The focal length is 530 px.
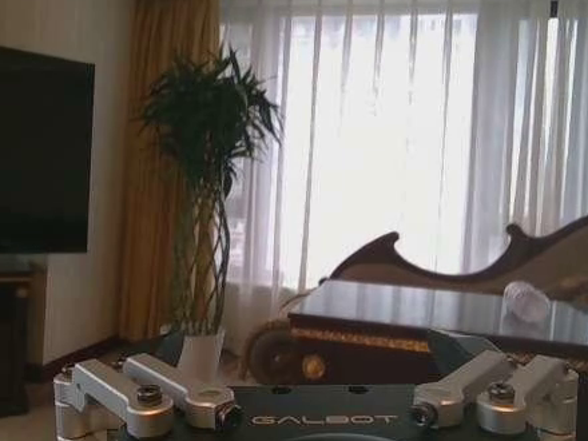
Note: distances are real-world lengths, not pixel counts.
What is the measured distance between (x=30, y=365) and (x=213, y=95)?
1.671 meters

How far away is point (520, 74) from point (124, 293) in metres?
2.669

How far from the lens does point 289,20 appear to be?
321.2 centimetres

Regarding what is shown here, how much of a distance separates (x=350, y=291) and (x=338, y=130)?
2.063m

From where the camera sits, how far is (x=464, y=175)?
9.957 feet

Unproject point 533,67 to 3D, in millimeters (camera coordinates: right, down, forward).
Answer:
(1341, -857, 2963)

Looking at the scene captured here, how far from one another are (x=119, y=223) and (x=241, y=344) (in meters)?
1.062

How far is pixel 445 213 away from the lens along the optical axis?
10.031 ft

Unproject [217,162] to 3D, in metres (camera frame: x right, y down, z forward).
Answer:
(-0.374, -0.284, 2.556)

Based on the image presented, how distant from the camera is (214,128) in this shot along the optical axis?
2480 millimetres

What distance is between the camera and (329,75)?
3168 millimetres

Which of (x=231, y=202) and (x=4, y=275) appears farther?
(x=231, y=202)

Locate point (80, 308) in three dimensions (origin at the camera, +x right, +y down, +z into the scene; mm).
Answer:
(-1204, 494, 2937)

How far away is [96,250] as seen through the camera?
3043 mm

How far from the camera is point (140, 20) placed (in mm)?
3215

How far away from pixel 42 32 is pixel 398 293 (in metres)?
2.292

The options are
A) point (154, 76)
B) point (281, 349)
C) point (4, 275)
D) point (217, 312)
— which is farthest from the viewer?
point (154, 76)

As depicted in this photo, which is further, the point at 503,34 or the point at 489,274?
the point at 503,34

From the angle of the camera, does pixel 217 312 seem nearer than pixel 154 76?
Yes

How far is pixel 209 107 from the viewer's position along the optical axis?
240.9 cm

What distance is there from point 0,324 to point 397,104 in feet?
7.683

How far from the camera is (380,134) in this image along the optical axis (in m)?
3.113

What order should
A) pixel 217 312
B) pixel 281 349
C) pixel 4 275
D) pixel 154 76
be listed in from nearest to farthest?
pixel 281 349
pixel 4 275
pixel 217 312
pixel 154 76
